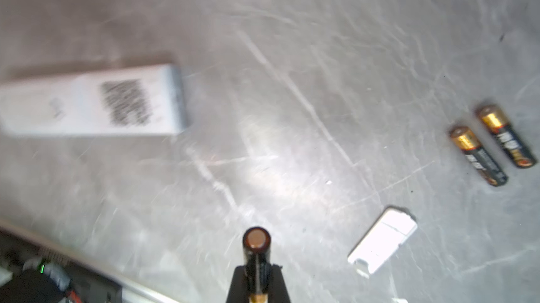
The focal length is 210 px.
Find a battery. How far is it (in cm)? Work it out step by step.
Position in the image: (463, 137)
Edge pixels: (455, 127), (501, 185)
Apparent size = sqrt((501 - 455)^2 + (185 - 127)^2) = 74 px
True size ≈ 4.5 cm
Depth = focal length * true size / apparent size = 210 * 4.5 / 74 = 12.8 cm
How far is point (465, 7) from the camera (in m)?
0.120
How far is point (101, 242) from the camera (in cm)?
25.5
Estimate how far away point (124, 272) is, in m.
0.265
